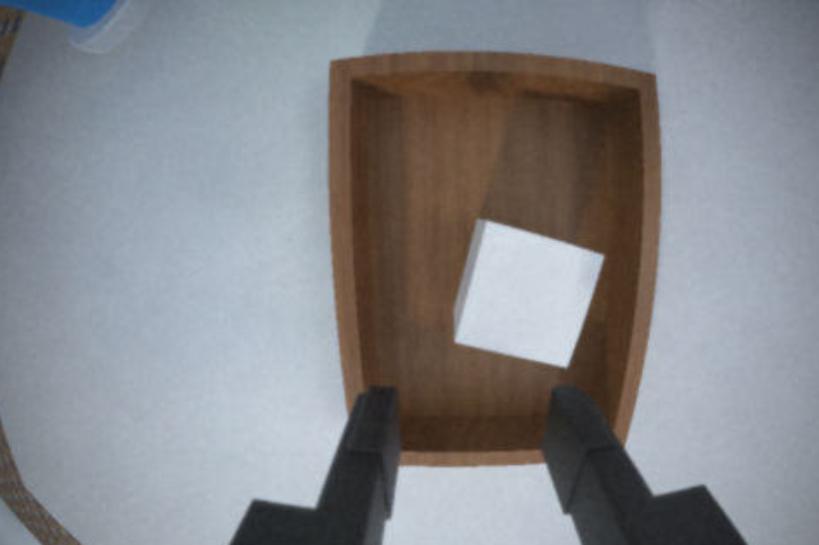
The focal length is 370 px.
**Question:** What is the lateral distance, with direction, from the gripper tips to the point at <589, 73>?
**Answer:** right 4.3 centimetres

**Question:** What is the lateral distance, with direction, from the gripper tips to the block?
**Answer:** right 1.7 centimetres

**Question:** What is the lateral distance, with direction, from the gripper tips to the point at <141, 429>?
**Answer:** left 22.1 centimetres

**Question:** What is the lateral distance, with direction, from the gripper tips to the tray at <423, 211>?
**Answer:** left 1.6 centimetres

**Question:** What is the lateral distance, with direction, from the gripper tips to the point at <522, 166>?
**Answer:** right 2.4 centimetres

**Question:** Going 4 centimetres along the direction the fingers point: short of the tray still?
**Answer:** yes

